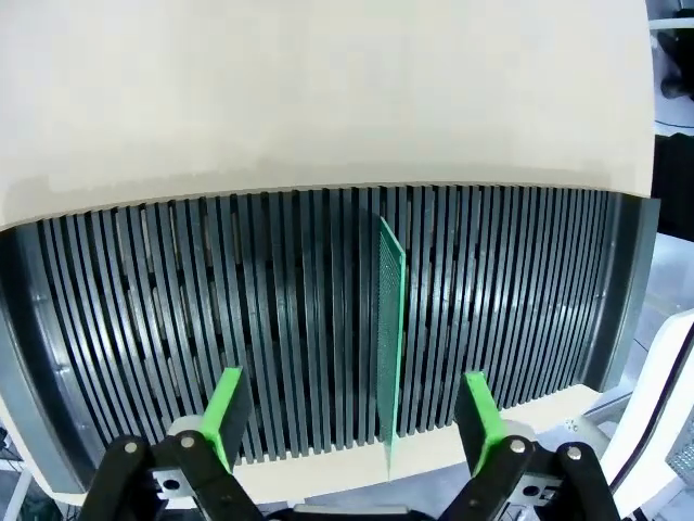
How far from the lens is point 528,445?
9.0 centimetres

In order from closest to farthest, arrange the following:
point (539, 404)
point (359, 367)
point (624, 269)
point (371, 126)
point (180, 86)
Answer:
point (180, 86), point (371, 126), point (359, 367), point (624, 269), point (539, 404)

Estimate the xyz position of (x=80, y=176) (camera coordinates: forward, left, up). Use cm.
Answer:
(18.0, 15.2, 5.4)

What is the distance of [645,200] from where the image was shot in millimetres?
240

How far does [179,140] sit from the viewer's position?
19.2 cm

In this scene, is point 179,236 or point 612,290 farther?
point 612,290

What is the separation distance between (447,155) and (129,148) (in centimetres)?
19.2

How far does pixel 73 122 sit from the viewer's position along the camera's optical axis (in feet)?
0.554

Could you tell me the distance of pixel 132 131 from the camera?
0.597 feet

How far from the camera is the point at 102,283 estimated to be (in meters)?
0.186

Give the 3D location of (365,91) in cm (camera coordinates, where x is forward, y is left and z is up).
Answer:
(21.0, -1.1, 10.5)

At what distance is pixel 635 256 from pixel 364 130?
239 mm

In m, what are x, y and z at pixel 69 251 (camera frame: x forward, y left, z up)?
(0.174, 0.152, 0.011)

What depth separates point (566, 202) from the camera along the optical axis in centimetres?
24.7

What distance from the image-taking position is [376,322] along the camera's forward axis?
232 mm

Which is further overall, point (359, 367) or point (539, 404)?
point (539, 404)

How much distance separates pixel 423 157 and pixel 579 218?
13.3 cm

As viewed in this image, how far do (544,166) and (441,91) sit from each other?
101 mm

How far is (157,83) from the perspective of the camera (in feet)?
0.582

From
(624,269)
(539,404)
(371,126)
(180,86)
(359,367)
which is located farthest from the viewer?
(539,404)

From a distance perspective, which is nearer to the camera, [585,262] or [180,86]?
[180,86]

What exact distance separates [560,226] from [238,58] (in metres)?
0.239

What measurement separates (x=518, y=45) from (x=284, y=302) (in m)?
0.236
